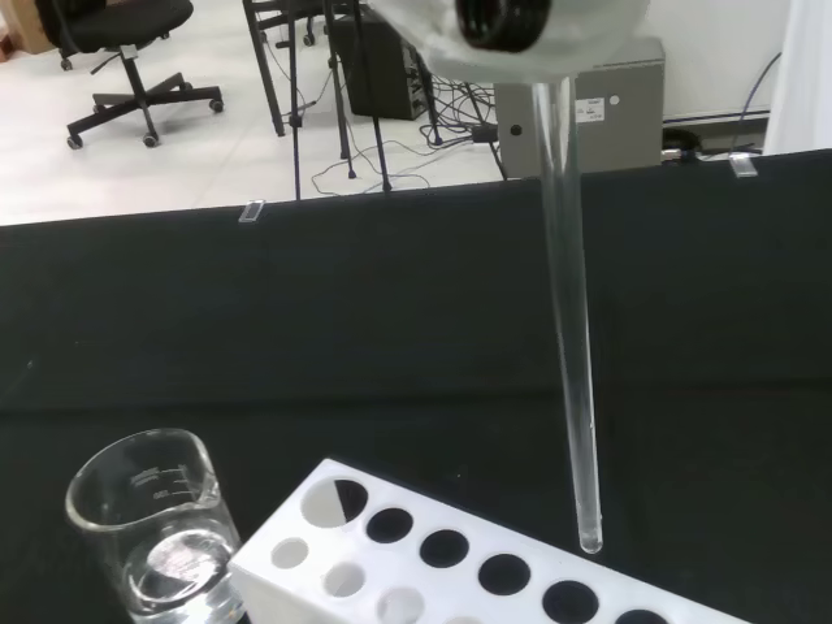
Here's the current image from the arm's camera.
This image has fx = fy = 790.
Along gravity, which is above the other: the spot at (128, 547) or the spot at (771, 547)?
spot at (128, 547)
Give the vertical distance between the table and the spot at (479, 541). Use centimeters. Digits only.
8.9
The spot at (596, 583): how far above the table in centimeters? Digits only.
8.9
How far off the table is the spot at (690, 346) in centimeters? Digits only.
0.0
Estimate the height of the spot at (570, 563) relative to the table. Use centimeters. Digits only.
8.9
